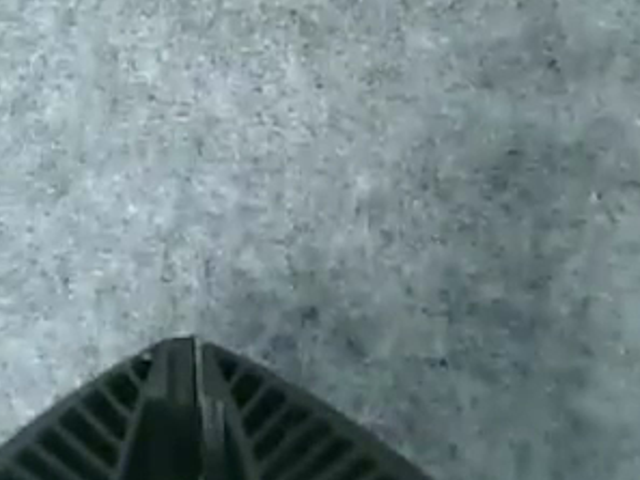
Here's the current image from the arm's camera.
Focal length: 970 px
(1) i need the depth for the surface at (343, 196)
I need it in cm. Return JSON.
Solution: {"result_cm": 16.5}
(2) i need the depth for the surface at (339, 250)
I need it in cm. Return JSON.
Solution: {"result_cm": 16.2}
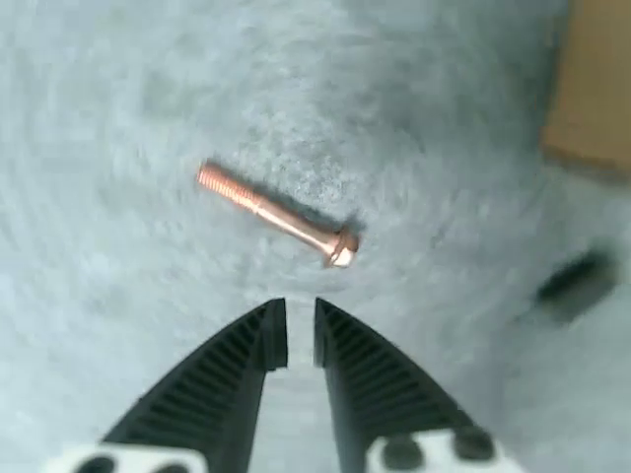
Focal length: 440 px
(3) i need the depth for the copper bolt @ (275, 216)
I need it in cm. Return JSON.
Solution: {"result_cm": 19.6}
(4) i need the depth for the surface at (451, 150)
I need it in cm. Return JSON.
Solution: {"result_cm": 19.0}
